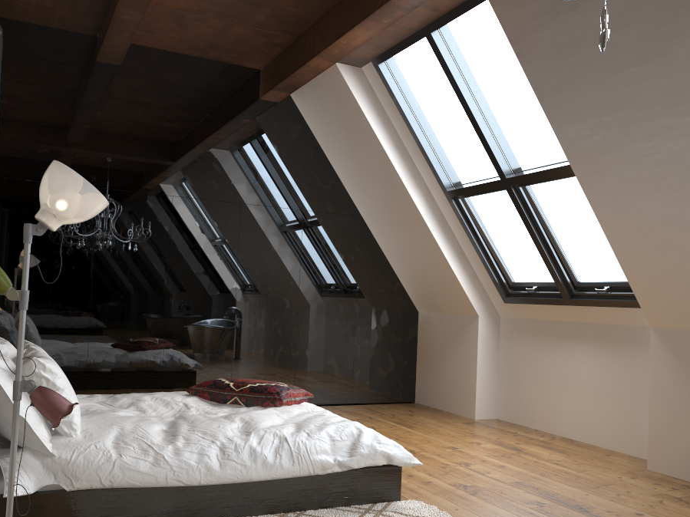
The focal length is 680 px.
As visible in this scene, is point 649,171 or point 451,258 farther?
point 451,258

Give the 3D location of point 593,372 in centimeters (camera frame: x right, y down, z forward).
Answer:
(205, 94, 558)

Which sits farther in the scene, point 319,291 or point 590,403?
point 319,291

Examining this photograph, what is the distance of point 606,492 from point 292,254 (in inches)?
151

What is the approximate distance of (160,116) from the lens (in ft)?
21.0

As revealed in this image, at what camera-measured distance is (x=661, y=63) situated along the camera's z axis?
11.8 feet

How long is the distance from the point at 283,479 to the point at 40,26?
468 cm

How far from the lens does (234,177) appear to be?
6699 millimetres

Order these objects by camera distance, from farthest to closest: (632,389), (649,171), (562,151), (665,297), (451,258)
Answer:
(451,258)
(632,389)
(562,151)
(665,297)
(649,171)

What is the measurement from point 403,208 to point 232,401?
2857 mm

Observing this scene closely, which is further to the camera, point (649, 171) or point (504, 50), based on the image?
point (504, 50)

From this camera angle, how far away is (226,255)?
6.63 metres

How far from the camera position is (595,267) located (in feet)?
17.6

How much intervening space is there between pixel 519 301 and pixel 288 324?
2.29 m

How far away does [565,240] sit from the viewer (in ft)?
17.8

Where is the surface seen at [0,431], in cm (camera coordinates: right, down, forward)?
(-156, 79, 310)

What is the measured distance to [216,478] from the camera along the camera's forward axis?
3.25 m

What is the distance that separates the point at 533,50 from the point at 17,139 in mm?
4309

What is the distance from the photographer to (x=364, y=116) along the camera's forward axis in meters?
6.14

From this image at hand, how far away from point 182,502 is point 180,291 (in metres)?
3.43

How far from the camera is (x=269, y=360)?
6.79 metres

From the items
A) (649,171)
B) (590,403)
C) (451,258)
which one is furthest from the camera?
(451,258)

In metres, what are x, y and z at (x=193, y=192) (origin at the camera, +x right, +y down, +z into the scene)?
(-1.44, -0.62, 6.52)
